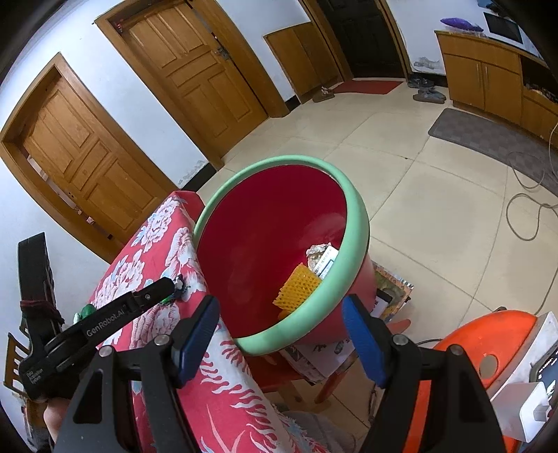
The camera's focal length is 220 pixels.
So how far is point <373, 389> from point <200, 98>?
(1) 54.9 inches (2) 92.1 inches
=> (2) 92.1 inches
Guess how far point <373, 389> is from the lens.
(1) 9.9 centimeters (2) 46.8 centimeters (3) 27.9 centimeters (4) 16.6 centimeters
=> (2) 46.8 centimeters
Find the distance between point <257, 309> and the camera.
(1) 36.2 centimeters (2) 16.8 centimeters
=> (1) 36.2 centimeters
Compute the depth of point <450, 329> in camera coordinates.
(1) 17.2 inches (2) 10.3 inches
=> (1) 17.2 inches
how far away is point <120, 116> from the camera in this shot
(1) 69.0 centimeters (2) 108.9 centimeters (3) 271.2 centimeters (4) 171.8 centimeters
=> (2) 108.9 centimeters
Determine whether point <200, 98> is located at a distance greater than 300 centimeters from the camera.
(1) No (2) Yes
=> (1) No
